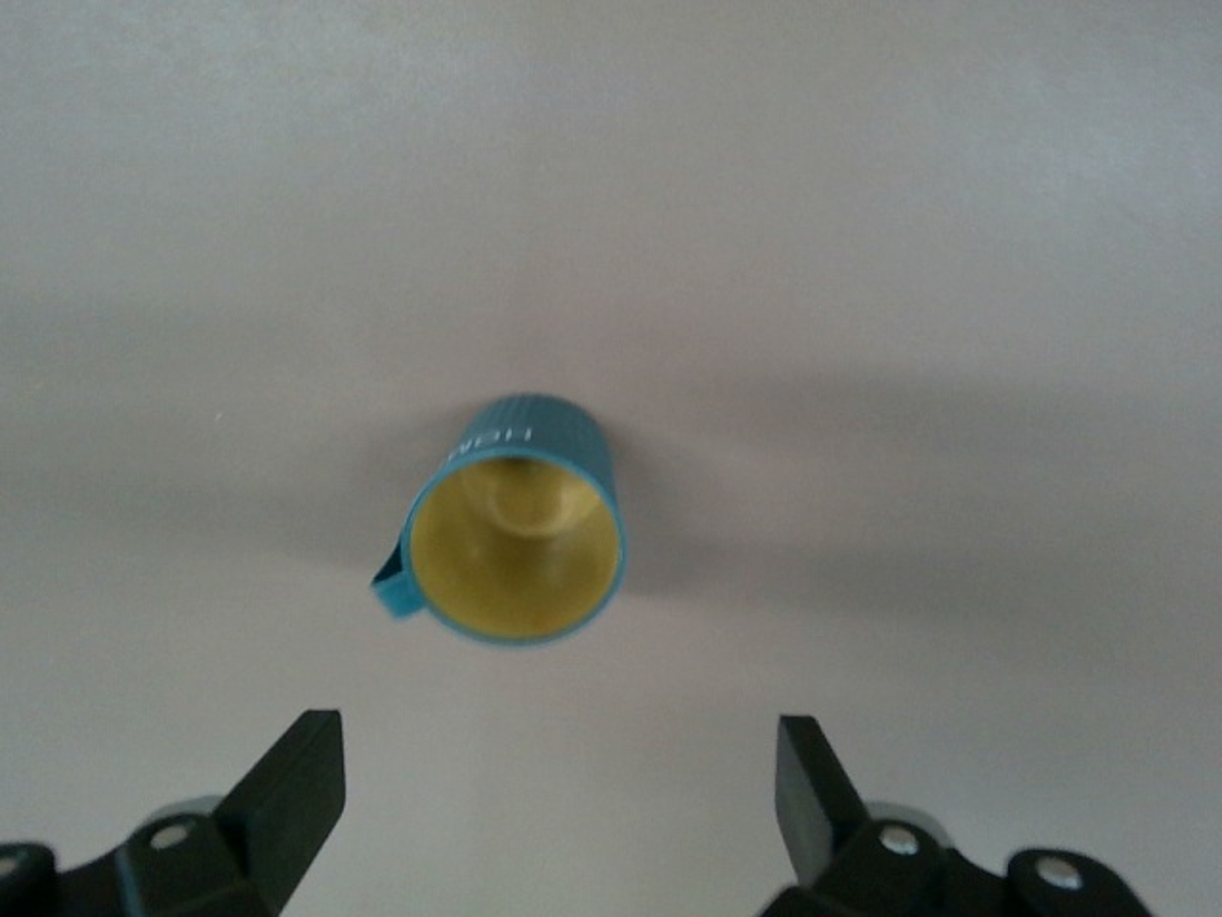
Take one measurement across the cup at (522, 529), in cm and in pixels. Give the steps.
Actual size: about 11.4 cm
Edges: (469, 635), (584, 410)
Apparent size = sqrt((584 - 469)^2 + (635 - 410)^2) = 253 px
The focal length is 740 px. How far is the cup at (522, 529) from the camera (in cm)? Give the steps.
Depth = focal length * actual size / apparent size = 740 * 11.4 / 253 = 33.3 cm
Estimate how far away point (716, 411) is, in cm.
35.2
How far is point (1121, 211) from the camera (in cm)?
32.3
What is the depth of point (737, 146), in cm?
31.5
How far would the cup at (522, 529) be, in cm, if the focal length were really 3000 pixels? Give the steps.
Depth = focal length * actual size / apparent size = 3000 * 11.4 / 253 = 135.2 cm
